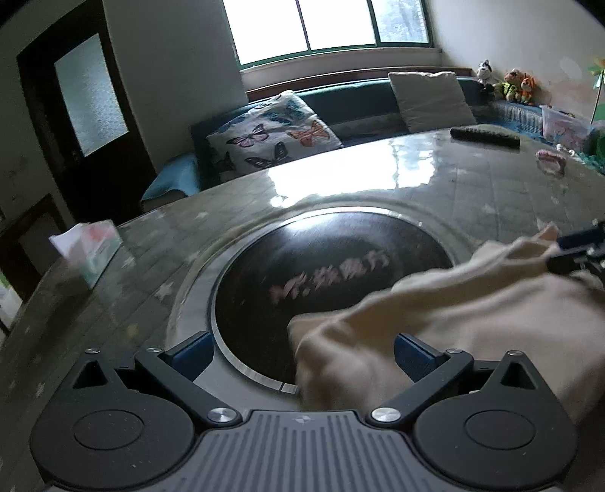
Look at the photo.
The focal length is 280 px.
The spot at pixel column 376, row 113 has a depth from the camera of 66.2 in.
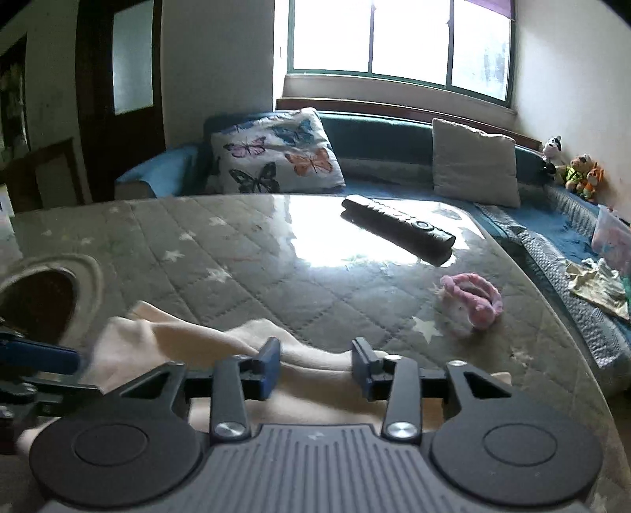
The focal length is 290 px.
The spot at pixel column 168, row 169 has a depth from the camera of 48.1 in.
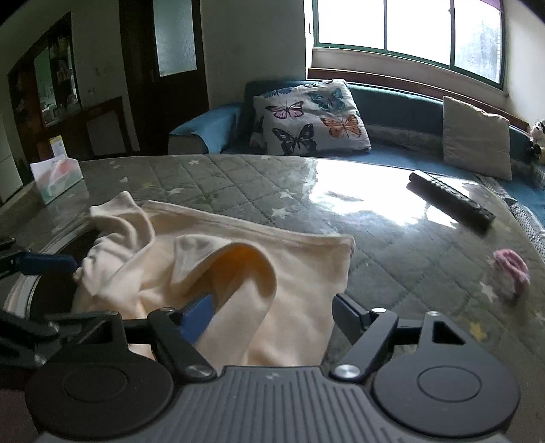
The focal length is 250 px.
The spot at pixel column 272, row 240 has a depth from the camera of 10.7 in.
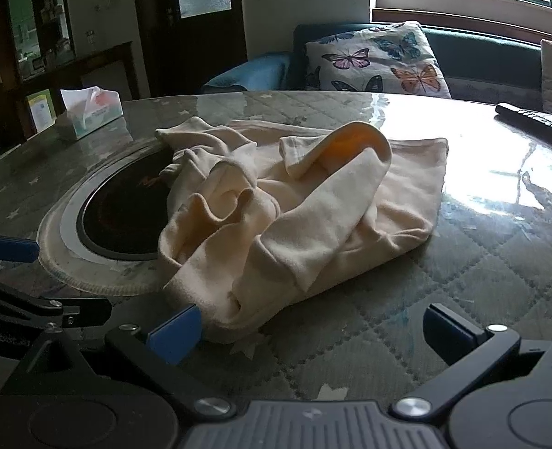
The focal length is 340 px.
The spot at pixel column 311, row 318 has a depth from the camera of 7.6 in.
